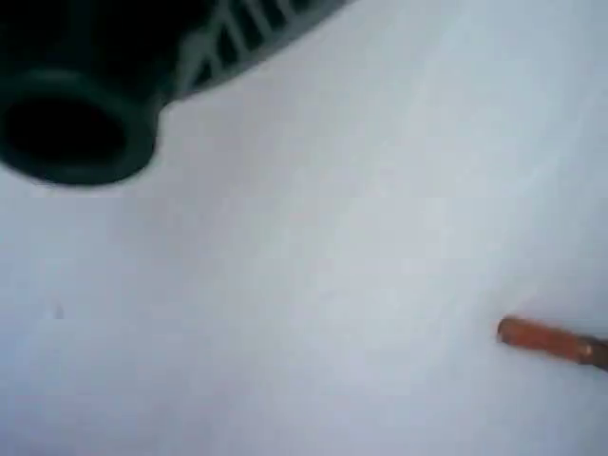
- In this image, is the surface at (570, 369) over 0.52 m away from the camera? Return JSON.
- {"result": false}
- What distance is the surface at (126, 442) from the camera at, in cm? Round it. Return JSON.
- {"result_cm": 24}
